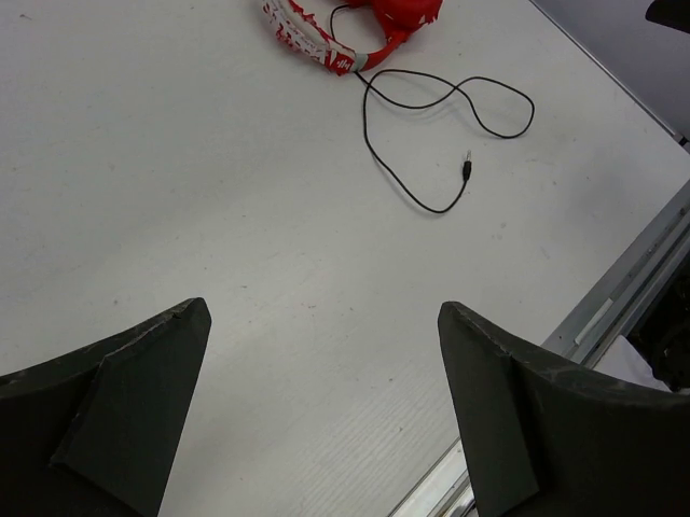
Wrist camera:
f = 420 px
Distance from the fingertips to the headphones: 43 centimeters.
